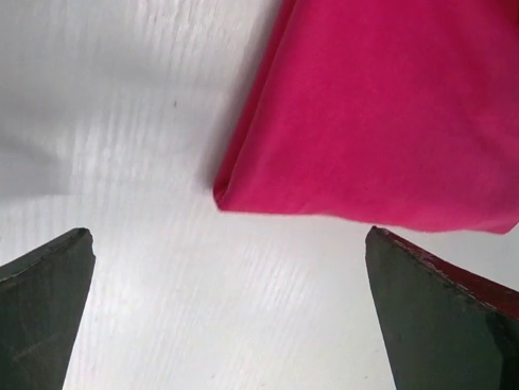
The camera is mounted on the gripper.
Moving forward 50 millimetres along where it's aimed, does the hand stay short of the magenta cloth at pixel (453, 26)? (yes/no)
yes
How far must the arm move sideways so the gripper is aligned with the magenta cloth? Roughly is fine.
right 96 millimetres
